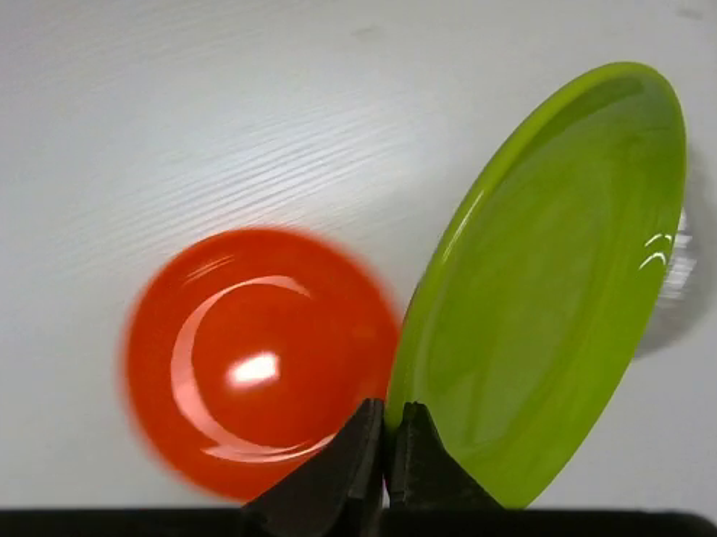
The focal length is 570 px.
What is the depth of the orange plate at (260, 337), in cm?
30.8
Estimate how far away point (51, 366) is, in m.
0.303
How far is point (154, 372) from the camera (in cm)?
30.5
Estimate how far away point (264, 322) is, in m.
0.316
